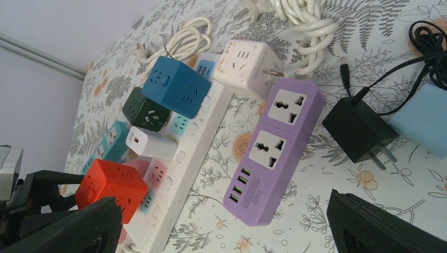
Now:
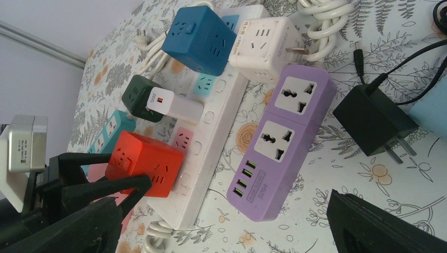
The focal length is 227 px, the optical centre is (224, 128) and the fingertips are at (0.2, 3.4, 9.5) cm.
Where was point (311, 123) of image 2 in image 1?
[302, 133]
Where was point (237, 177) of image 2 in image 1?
[233, 184]
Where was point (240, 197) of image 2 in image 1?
[235, 203]
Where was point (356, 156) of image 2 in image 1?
[344, 163]
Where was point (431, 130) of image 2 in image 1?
[410, 138]
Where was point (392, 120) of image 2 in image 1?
[375, 129]
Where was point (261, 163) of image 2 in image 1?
[255, 171]
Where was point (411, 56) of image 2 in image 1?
[390, 71]
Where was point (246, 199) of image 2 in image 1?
[241, 205]
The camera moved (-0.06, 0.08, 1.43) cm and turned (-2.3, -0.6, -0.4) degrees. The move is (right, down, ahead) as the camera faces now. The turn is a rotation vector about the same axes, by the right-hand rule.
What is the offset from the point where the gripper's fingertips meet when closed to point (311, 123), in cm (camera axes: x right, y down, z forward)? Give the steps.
In image 1: (302, 133)
Lens distortion: small
With the camera's turn undone = (302, 133) rotated by (2.3, 0.6, 0.4) degrees = (305, 124)
Shift in x = 305 - 311 = -6 px, too small to triangulate
Estimated depth ≈ 21.2 cm
Right of the camera = (x - centre x) · depth / focal length = (311 - 224) · 21.2 / 227 = 8.1 cm
Down from the camera = (y - centre y) · depth / focal length = (123 - 128) · 21.2 / 227 = -0.5 cm
From the fingertips = (right, down, depth) - fingertips = (8.1, -0.5, 21.2) - (0.2, 3.4, 9.5) = (7.9, -3.9, 11.7) cm
Between the fingers? no
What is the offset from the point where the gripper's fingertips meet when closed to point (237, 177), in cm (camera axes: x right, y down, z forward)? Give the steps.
In image 1: (233, 184)
Lens distortion: small
With the camera's turn undone = (233, 184) rotated by (2.3, 0.6, 0.4) degrees = (235, 175)
Shift in x = 235 - 237 = -2 px, too small to triangulate
Estimated depth ≈ 23.8 cm
Right of the camera = (x - centre x) · depth / focal length = (237 - 224) · 23.8 / 227 = 1.4 cm
Down from the camera = (y - centre y) · depth / focal length = (177 - 128) · 23.8 / 227 = 5.1 cm
From the fingertips = (right, down, depth) - fingertips = (1.4, 5.1, 23.8) - (0.2, 3.4, 9.5) = (1.2, 1.7, 14.3) cm
Between the fingers? no
